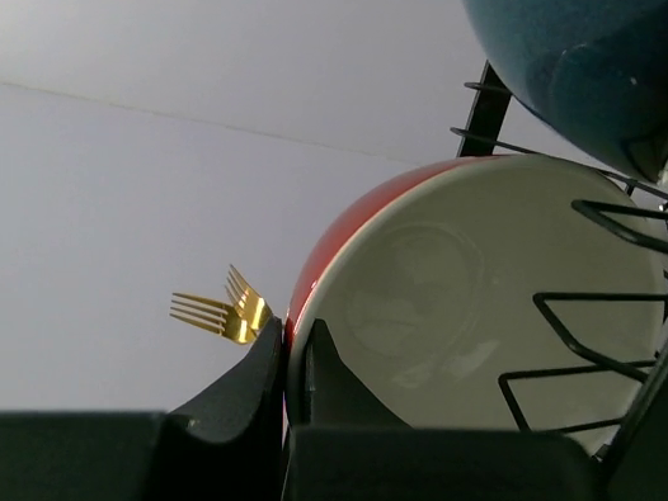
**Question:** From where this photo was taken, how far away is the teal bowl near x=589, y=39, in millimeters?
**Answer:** 80 millimeters

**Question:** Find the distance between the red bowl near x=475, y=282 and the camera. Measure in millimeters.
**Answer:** 168 millimeters

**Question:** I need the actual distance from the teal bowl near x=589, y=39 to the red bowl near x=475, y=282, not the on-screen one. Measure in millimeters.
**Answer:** 98 millimeters

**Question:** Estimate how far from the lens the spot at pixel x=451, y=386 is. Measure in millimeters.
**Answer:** 175 millimeters

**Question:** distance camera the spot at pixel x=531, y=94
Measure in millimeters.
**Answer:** 99 millimeters

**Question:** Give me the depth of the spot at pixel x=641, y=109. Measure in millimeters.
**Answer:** 83 millimeters

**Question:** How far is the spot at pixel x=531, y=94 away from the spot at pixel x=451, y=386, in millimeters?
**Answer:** 109 millimeters

